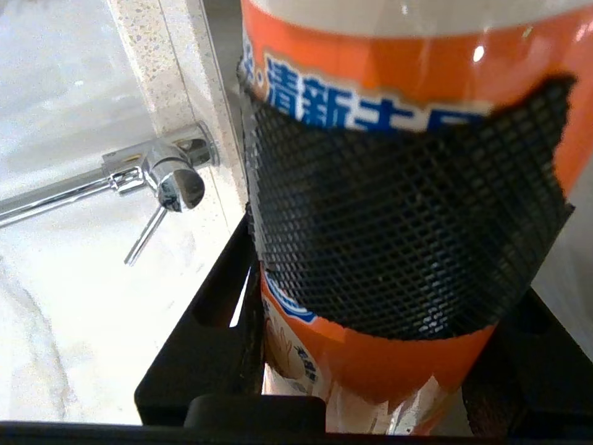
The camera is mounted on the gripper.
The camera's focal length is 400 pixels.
Seen from the camera, point <8, 199> lies at a depth of 0.371 meters.
Taking depth into account, point <173, 179> and point <215, 107> are 0.082 meters apart.
In camera coordinates, point <189, 281> has a depth of 0.596 meters.
